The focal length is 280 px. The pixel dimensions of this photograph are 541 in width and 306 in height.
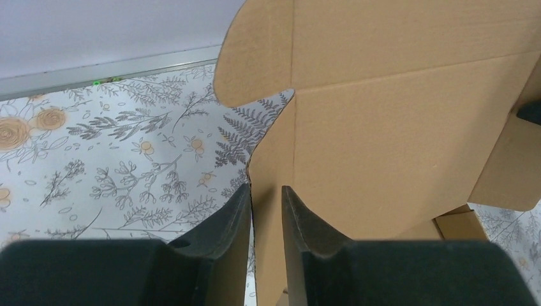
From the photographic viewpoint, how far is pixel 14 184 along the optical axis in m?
0.27

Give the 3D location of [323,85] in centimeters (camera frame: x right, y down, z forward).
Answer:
(2.9, -4.0, 15.4)

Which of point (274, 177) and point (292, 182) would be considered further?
point (292, 182)

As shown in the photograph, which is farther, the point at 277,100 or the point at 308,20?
the point at 277,100

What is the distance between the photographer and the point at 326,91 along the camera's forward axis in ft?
0.52

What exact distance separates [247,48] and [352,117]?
0.09 metres

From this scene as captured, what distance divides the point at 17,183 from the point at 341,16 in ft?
1.11

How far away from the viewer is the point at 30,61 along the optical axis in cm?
31.5

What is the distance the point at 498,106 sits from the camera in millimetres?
246

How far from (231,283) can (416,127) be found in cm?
19.3

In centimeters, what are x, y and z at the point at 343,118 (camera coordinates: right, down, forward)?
(4.5, -2.3, 17.4)

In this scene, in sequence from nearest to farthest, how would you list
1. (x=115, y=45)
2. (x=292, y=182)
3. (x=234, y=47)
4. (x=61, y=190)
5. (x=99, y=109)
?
(x=234, y=47), (x=292, y=182), (x=61, y=190), (x=99, y=109), (x=115, y=45)

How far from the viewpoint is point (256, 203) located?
144mm

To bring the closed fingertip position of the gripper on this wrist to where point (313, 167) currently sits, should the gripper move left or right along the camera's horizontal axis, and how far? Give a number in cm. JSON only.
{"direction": "right", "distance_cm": 3.0}

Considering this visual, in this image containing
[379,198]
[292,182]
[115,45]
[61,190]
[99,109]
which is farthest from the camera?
[115,45]

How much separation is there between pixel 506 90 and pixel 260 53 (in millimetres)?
235

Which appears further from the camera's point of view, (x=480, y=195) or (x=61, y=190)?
(x=480, y=195)

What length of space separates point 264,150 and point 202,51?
1.018ft

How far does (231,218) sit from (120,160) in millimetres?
263

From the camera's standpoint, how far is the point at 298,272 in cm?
6.7

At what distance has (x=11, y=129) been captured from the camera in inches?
11.38

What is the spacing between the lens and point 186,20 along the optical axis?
353 millimetres

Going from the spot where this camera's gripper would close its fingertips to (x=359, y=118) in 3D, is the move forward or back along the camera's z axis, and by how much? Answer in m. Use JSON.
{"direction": "forward", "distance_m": 0.031}

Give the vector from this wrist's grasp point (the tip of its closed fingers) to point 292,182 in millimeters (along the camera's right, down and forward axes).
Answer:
(16, -2, 30)

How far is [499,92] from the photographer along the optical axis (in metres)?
0.23

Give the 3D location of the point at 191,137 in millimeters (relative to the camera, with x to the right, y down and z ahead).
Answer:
(-99, -23, 338)

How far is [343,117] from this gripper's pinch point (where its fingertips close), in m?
0.07
